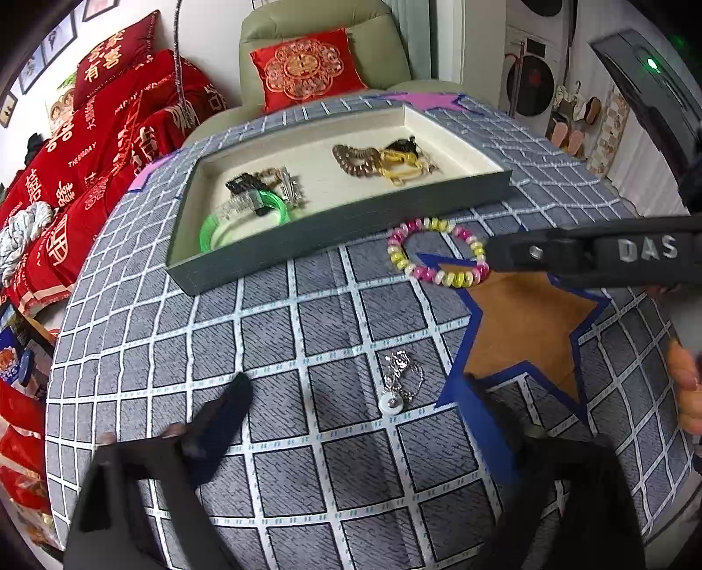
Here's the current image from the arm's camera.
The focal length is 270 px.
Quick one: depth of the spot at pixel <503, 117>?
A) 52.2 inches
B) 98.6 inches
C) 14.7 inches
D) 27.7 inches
C
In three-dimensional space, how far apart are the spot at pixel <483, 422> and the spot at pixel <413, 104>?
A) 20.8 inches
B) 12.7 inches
A
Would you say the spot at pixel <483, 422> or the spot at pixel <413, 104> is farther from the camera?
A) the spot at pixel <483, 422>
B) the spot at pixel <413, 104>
B
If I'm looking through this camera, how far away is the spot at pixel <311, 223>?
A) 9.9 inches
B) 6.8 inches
B
